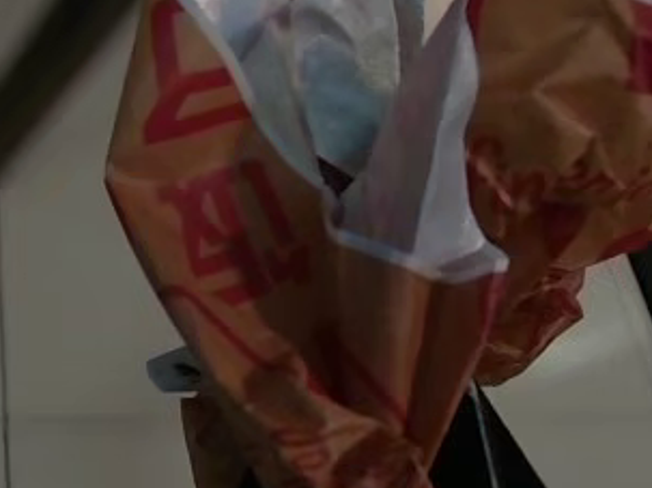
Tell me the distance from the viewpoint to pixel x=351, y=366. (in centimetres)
Approximately 7.1 cm
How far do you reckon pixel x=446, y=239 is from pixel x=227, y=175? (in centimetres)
Approximately 1.9 cm
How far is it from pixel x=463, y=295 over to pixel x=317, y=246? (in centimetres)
Approximately 1.3 cm
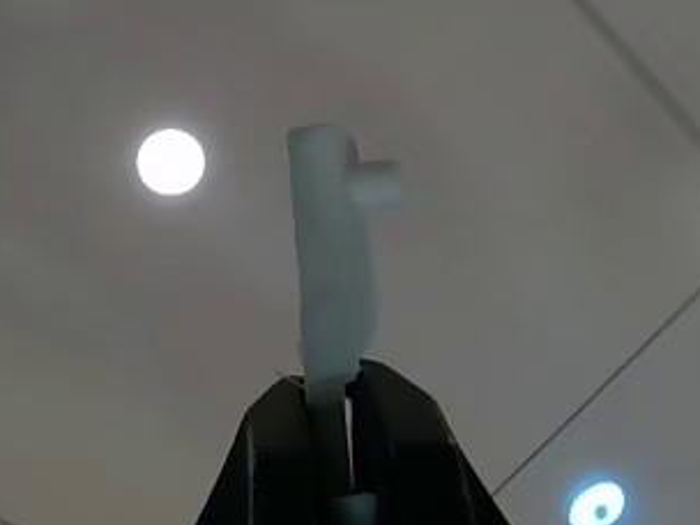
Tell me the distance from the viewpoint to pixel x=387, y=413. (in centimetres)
Approximately 8.9 cm
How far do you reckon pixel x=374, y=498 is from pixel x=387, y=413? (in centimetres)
Approximately 0.9 cm
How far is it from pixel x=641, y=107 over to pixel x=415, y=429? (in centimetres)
Approximately 71.1 cm
